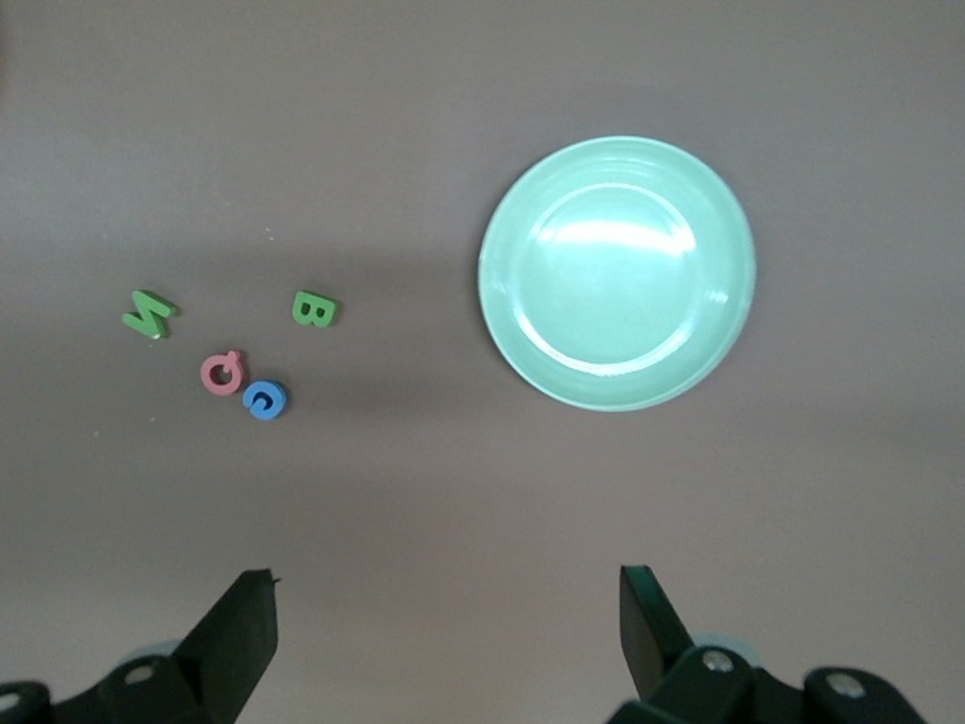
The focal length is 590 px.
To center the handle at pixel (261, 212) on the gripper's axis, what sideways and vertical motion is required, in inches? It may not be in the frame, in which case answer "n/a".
n/a

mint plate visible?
yes

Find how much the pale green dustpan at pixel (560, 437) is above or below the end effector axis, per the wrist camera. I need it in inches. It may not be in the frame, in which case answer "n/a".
n/a

